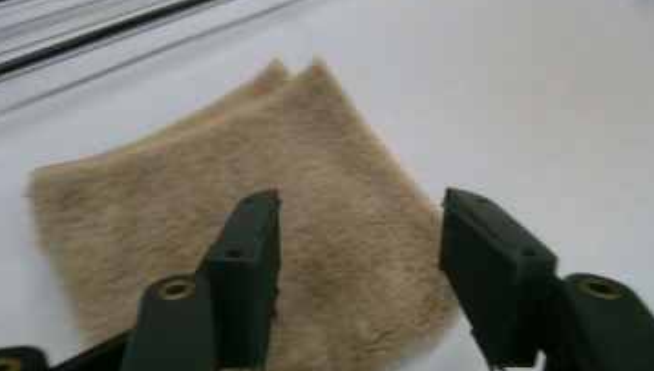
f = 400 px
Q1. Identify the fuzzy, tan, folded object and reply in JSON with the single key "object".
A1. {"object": "cloth"}

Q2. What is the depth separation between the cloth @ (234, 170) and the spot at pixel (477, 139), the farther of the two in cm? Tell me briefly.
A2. About 3.5 cm further away.

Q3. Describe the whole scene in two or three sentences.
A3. A folded tan cloth lies on a smooth, pale surface. Two black gripper fingers reach in from the bottom of the view, one on each side, over the cloth. Dark and light parallel lines run across the top left corner.

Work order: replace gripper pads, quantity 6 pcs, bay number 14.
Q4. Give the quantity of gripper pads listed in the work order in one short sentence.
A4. The work order lists 6 pcs of gripper pads.

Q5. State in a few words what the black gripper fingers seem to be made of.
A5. Probably hard plastic

